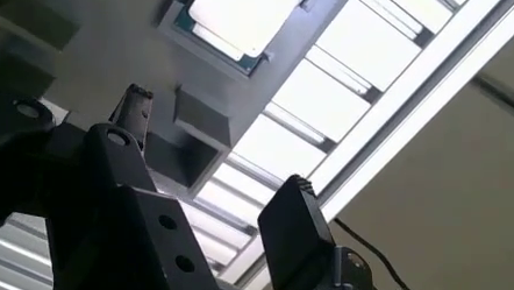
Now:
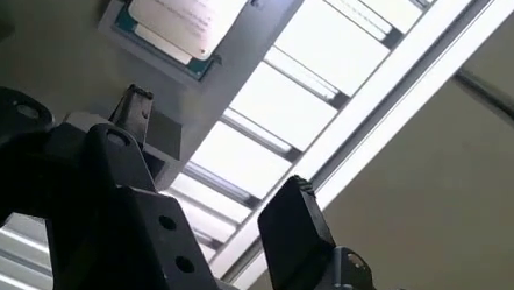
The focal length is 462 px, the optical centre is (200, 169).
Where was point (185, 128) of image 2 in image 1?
[232, 120]
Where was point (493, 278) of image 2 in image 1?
[495, 275]
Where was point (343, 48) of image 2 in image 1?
[378, 46]
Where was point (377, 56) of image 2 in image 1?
[409, 54]
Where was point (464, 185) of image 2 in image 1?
[468, 183]
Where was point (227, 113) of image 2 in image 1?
[269, 106]
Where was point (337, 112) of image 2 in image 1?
[370, 106]
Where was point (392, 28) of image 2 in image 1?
[423, 28]
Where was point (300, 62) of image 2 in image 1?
[338, 59]
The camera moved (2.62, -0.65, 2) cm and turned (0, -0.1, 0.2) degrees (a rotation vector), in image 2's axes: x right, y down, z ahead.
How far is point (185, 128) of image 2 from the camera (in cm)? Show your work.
In image 1: (232, 120)
Lens distortion: small
With the camera's turn undone = (232, 120) rotated by (0, 0.1, -0.2) degrees = (233, 120)
Parallax in x = 233 - 185 = 48 px
Pixels from centre = 233 - 200 = 33 px
Depth = (focal length × move right - pixels from centre × move ahead) / parallax = (462 × 2.62 - 33 × 2) / 48 = (1210.44 - 66) / 48 = 1144.44 / 48 = 23.8 cm
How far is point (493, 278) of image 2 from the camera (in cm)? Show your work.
In image 1: (495, 275)
Lens distortion: small
With the camera's turn undone = (495, 275) rotated by (0, 0.1, -0.2) degrees = (497, 274)
Parallax in x = 497 - 493 = 4 px, too small to triangulate
Depth by eye ≈ 144.7 cm
